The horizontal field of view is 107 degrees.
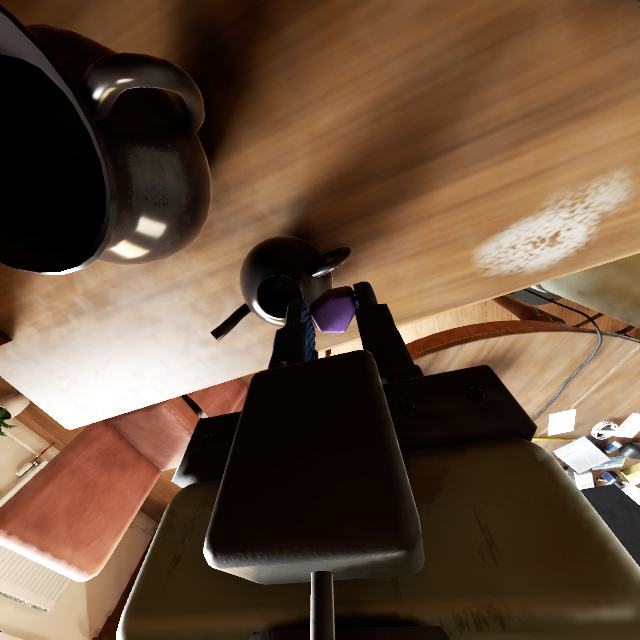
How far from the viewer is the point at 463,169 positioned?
215mm

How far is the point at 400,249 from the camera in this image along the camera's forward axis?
9.80 inches

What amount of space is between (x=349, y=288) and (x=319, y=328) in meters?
0.033

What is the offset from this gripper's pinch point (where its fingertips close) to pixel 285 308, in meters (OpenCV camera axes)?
(-0.048, -0.005, 0.111)

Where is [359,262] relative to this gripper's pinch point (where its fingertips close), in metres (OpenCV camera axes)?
(0.034, -0.055, 0.099)

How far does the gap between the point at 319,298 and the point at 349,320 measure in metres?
0.024

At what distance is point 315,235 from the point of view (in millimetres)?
245

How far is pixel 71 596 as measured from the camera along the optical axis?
1.835 metres

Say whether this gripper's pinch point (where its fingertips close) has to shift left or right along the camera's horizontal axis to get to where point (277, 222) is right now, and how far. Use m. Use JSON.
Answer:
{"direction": "left", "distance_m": 0.052}

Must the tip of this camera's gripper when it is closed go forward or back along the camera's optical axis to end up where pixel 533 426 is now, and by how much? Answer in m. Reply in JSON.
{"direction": "back", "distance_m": 0.106}

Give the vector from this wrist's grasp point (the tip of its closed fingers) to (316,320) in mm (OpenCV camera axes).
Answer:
(-11, 8, -6)

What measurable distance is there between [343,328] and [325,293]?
0.026 m

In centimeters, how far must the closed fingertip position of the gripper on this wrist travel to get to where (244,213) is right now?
15.3

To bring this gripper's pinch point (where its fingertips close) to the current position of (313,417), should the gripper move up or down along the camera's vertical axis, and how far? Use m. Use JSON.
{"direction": "down", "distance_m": 0.027}

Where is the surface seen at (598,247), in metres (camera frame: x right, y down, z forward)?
(0.286, -0.074, 0.242)

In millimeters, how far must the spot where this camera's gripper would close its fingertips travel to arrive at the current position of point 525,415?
115

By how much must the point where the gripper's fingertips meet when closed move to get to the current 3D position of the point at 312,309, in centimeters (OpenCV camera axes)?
(-1.3, 0.1, -0.8)

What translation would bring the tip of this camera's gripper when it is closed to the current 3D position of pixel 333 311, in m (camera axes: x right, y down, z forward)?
(0.000, 0.003, -0.009)

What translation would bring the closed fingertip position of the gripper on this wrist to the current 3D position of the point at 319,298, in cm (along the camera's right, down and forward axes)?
(-0.9, -0.6, -0.6)

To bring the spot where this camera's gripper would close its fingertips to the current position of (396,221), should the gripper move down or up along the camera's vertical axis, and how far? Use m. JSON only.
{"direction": "up", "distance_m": 0.091}
